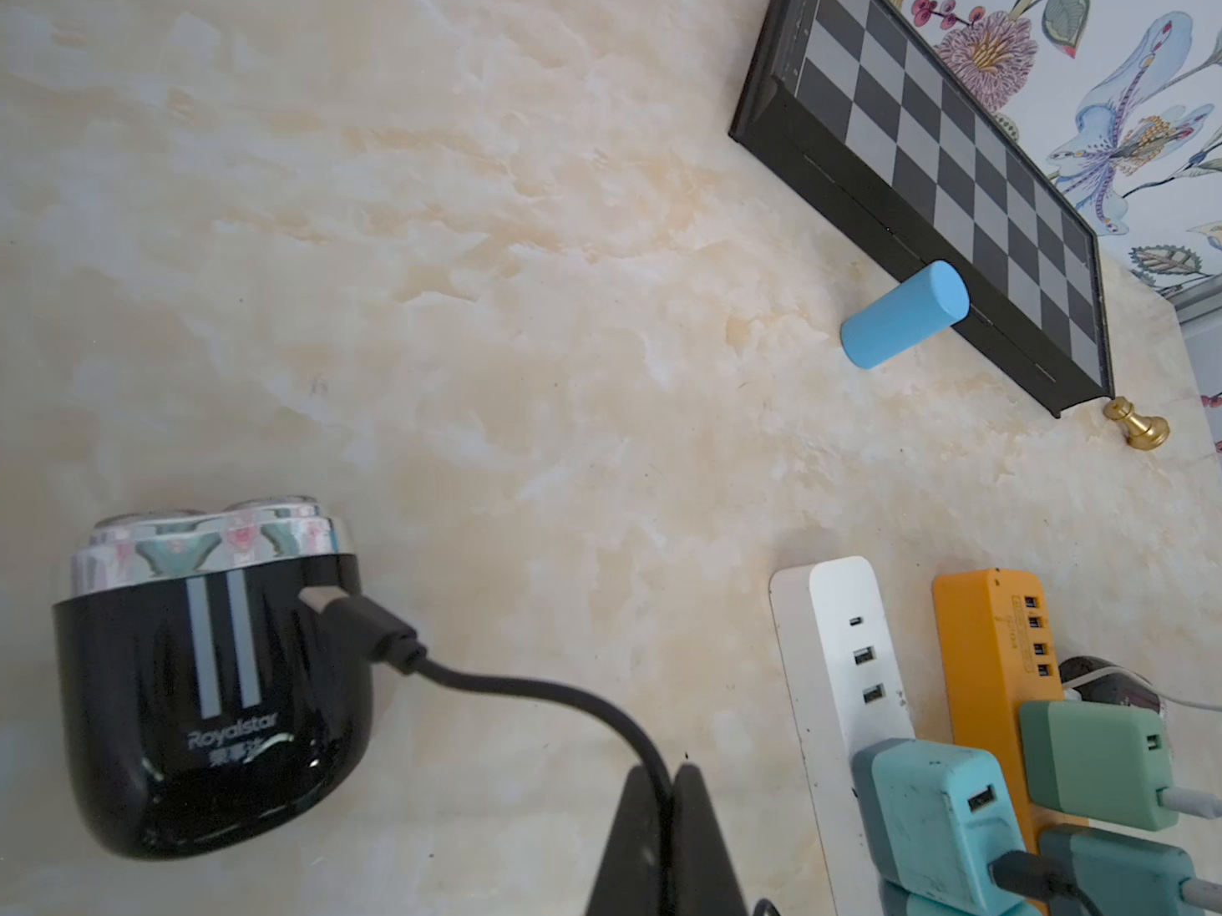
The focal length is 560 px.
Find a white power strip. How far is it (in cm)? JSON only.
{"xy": [836, 615], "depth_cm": 22.2}
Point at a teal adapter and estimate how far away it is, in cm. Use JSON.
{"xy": [937, 826], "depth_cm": 17.4}
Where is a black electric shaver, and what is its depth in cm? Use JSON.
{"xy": [210, 688], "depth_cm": 11.8}
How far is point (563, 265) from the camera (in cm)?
23.1
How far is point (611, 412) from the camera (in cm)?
22.5
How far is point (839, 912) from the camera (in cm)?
21.6
